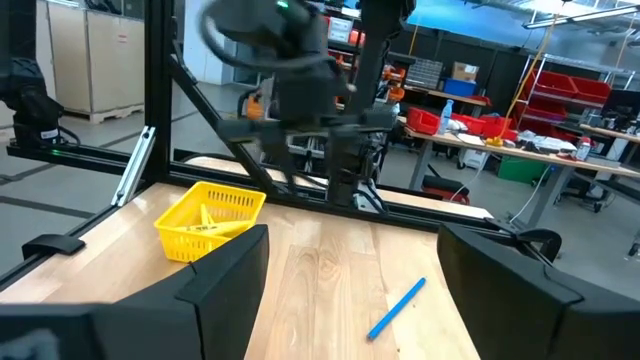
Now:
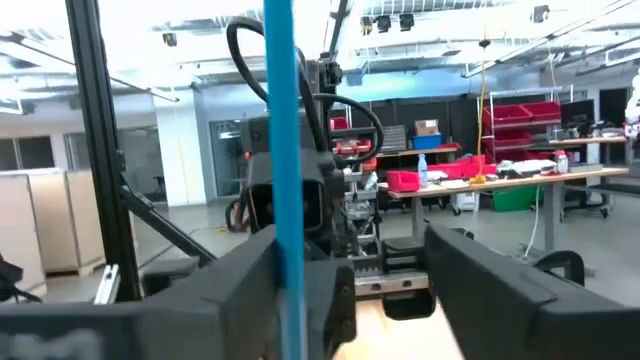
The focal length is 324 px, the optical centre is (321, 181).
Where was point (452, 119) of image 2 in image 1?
[493, 71]
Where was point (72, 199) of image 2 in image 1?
[90, 41]
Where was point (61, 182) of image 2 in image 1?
[81, 20]
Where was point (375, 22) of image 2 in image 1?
out of view
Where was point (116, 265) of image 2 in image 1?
[153, 128]
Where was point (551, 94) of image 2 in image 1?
[608, 74]
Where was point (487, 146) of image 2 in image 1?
[517, 110]
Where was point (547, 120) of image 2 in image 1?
[590, 102]
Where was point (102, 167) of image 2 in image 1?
[155, 29]
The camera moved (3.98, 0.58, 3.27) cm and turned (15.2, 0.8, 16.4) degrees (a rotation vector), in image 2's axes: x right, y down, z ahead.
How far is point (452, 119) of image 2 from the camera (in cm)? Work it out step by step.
Match in image 1: (493, 71)
Lens distortion: small
Corrected for the turn = (493, 71) rotated by (-15.2, -0.8, -16.4) degrees = (452, 121)
Disparity in y = 121 - 119 = 2 px, too small to triangulate
Depth by eye ≈ 461.7 cm
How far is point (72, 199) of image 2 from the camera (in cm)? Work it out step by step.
Match in image 1: (90, 41)
Lens distortion: small
Corrected for the turn = (90, 41) rotated by (-15.2, -0.8, -16.4) degrees = (77, 199)
Disparity in x = 77 - 72 = 5 px, too small to triangulate
Depth by eye ≈ 320.4 cm
